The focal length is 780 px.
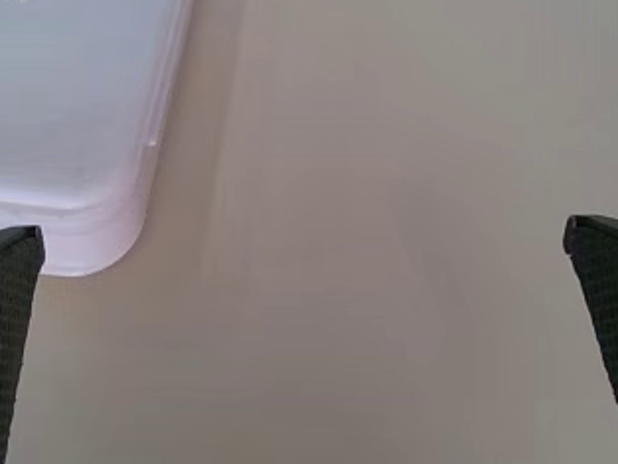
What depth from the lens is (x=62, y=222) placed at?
144mm

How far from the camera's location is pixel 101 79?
159mm

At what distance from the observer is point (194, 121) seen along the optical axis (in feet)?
0.644

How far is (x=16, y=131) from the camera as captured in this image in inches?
5.79

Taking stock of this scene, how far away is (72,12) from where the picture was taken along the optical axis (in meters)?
0.169

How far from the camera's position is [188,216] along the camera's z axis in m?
0.180

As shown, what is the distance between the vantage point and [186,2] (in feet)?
0.607

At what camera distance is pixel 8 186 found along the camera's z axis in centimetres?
14.0

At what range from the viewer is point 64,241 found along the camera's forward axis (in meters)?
0.151
